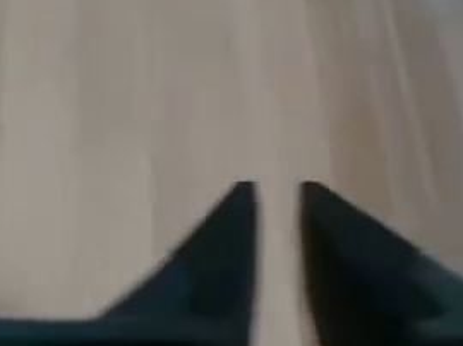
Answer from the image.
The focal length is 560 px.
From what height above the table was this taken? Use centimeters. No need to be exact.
34 cm
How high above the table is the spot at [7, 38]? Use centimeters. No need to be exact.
0 cm
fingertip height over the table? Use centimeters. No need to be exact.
25 cm
